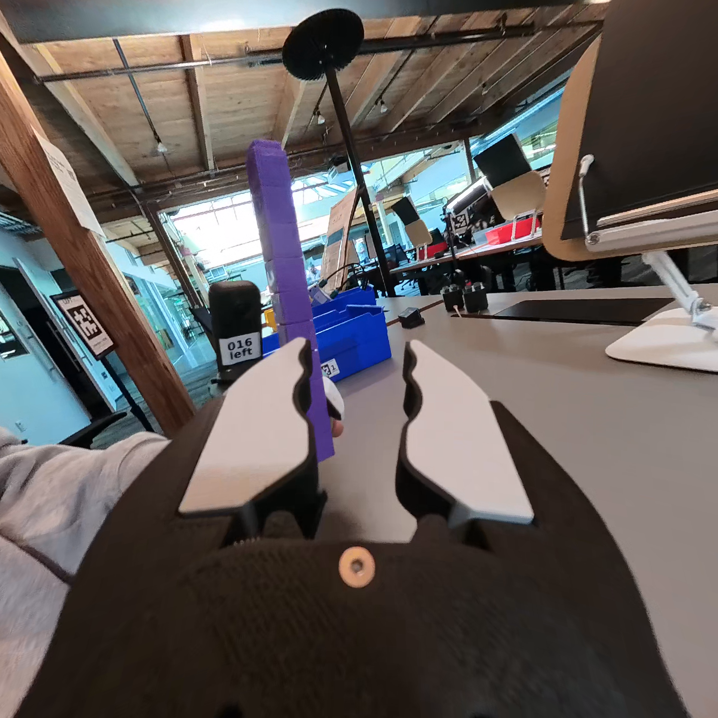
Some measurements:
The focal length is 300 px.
[request] Which object has the greater depth, point [281, 167] or point [10, 478]?
[reply] Point [10, 478]
[request] Given point [215, 650] and point [255, 10], return the one closer to the camera.
[reply] Point [215, 650]
[request] How far into the scene is point [406, 225], counting from the camera in centimetres?
[reply] 289 centimeters
[request] Give the 3D distance separating point [215, 650] and point [281, 167]. Answer in centimetres.
[reply] 21 centimeters
